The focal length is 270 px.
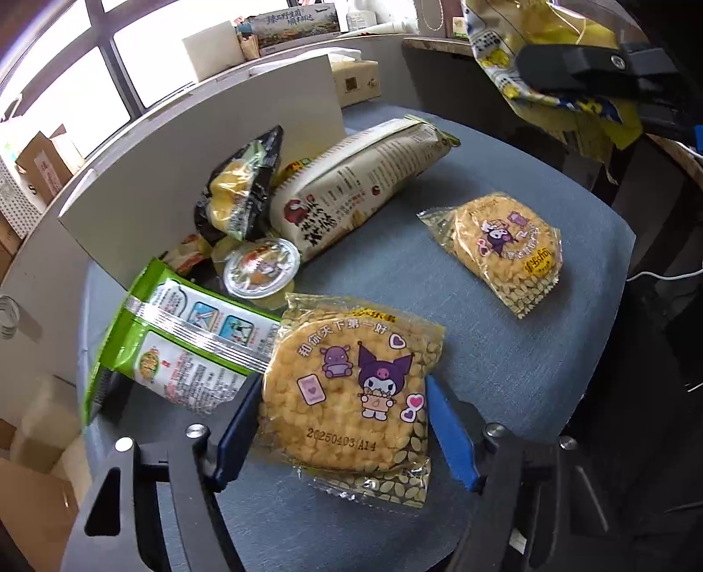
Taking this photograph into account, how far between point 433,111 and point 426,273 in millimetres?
775

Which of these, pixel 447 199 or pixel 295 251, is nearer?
pixel 295 251

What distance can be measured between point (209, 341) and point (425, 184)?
21.1cm

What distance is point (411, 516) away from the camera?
0.098 metres

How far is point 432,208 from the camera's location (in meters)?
0.198

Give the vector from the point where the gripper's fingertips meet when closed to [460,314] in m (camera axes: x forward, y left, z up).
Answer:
(0.019, -0.068, 0.029)

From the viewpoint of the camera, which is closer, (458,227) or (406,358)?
(406,358)

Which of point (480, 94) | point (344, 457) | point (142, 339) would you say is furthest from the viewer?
point (480, 94)

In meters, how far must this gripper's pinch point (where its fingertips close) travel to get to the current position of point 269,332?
0.045

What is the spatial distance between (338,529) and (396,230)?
0.637ft

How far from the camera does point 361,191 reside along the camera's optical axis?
182 millimetres

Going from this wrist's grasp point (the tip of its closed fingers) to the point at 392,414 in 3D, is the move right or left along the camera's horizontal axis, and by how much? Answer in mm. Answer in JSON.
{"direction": "right", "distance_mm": 19}

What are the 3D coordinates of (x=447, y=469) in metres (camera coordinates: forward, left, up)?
(0.108, -0.050, -0.080)

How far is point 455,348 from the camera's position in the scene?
14.0 cm

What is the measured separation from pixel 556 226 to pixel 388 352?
19.3 cm

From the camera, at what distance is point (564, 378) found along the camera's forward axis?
4.54 inches

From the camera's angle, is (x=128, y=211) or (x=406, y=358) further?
(x=128, y=211)

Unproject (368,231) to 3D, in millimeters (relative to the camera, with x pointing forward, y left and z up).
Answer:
(197, -16, 55)

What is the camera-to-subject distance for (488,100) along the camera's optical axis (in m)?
0.723

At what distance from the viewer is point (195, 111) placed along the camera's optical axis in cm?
14.8

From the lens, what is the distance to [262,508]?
109 millimetres

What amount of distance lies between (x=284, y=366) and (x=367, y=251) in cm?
11.0

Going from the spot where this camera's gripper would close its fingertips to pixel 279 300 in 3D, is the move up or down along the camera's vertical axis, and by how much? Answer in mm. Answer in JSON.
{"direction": "up", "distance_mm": 37}

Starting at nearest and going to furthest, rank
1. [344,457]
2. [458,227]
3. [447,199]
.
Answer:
[344,457], [458,227], [447,199]

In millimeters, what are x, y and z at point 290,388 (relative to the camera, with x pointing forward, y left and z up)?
(102, 22, -33)

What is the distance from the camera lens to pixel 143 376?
0.115 m

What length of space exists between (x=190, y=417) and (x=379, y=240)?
17.8 cm
